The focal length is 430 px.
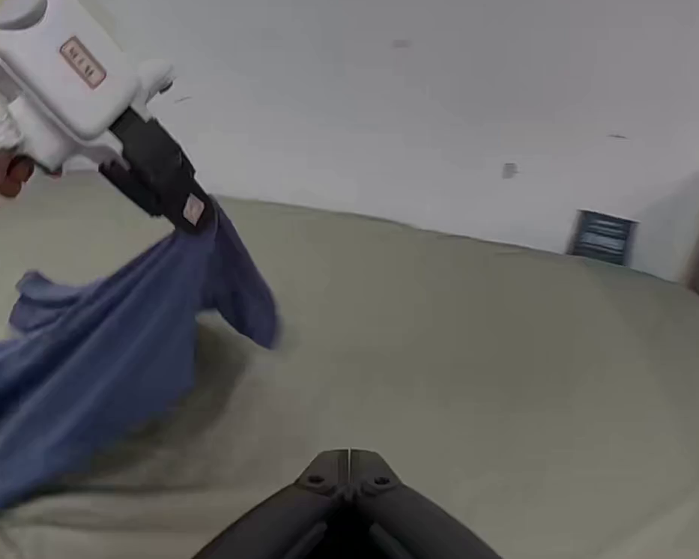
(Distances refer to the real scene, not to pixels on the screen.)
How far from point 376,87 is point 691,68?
34.38 inches

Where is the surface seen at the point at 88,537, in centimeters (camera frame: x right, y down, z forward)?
(-21.9, 21.7, 27.1)

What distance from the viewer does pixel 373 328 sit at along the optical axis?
62.1 centimetres

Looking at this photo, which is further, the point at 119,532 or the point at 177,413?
the point at 177,413

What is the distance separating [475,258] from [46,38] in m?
0.88

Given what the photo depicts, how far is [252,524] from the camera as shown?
7.5 centimetres

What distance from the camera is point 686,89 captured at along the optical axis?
2.693 ft

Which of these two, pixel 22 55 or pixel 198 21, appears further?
pixel 198 21

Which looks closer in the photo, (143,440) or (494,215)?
(143,440)

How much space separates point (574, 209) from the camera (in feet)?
3.41

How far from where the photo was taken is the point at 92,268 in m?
0.67

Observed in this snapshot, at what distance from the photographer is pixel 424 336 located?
2.030ft

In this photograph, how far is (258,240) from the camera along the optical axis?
888 mm

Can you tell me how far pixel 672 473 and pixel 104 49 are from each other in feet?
2.23

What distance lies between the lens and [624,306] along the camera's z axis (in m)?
0.76

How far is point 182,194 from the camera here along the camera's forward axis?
31.2cm

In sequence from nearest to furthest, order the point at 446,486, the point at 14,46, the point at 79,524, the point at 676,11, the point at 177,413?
the point at 14,46
the point at 79,524
the point at 446,486
the point at 177,413
the point at 676,11

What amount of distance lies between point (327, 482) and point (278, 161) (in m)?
1.18

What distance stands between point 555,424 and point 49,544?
54.1 centimetres

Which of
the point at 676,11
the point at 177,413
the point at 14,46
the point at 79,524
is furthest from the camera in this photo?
the point at 676,11

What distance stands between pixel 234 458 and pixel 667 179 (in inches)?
47.55

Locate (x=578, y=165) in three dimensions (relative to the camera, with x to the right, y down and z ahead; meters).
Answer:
(0.604, -0.298, 0.992)

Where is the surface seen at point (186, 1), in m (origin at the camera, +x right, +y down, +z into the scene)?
(-0.495, -0.834, 1.049)
